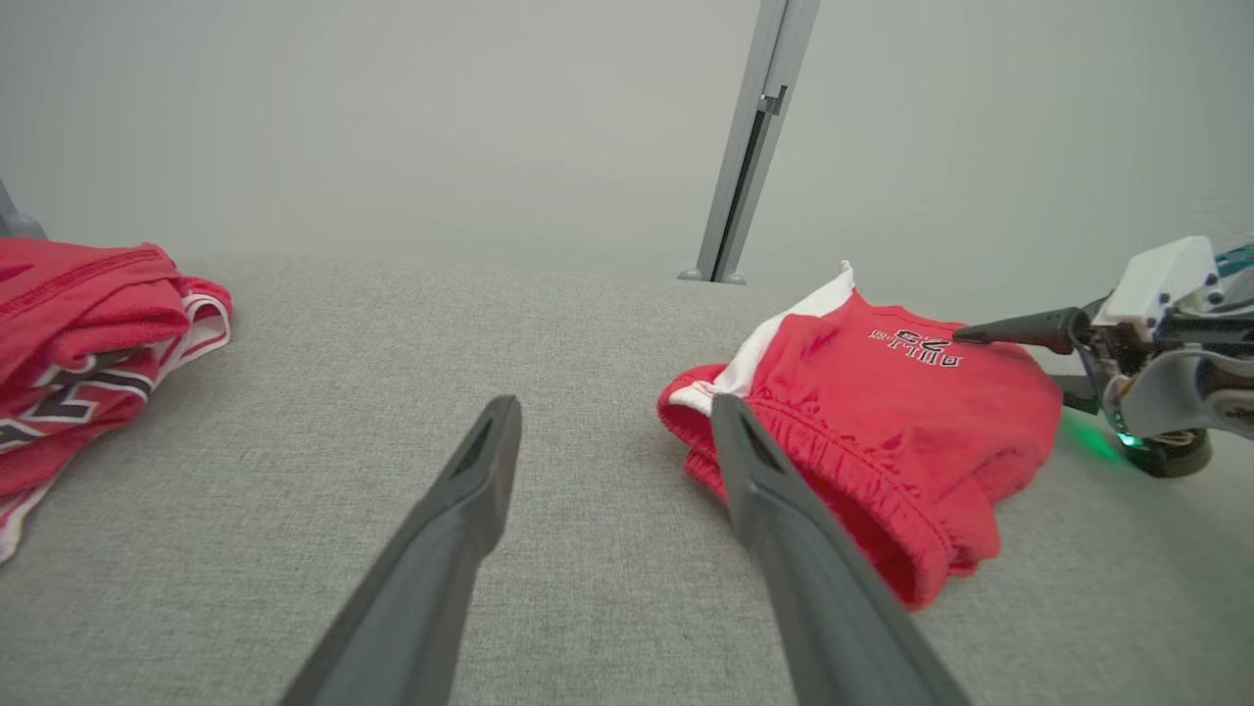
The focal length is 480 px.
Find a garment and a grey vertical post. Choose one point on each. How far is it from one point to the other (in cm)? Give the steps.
Garment: pixel (925, 457), depth ~ 18.3 cm
Grey vertical post: pixel (733, 209), depth ~ 72.2 cm
Gap in the image plane ~ 28.1 cm
Depth gap = 72.2 - 18.3 = 53.9 cm
Straight-line distance = sqrt(gap in the image plane**2 + depth gap**2) = sqrt(28.1**2 + 53.9**2) = 60.8 cm
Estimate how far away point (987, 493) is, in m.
0.20
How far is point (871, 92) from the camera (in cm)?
61.4
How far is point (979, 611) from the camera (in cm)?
18.5
